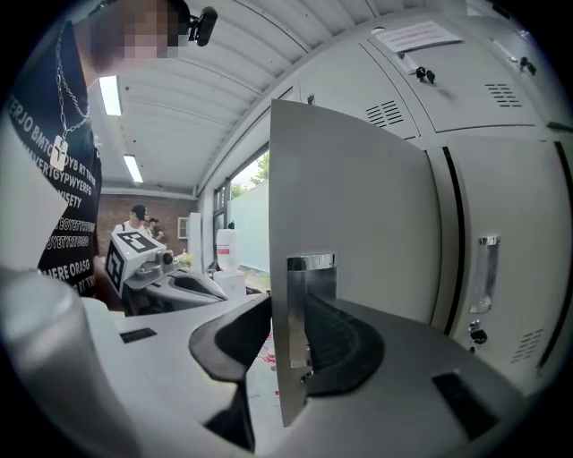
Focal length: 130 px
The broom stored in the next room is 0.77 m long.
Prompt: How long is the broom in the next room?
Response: The broom is 0.77 m long.

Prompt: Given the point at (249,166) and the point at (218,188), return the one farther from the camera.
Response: point at (218,188)

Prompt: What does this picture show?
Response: A gripper's black fingers are at the handle of an open grey locker door, with a person in a dark printed shirt standing to the left and other people in the background.

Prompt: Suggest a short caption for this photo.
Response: Gripper at an open locker door

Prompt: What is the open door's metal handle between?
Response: It is between the two black fingers of the gripper.

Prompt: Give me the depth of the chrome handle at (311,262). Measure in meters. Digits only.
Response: 0.099

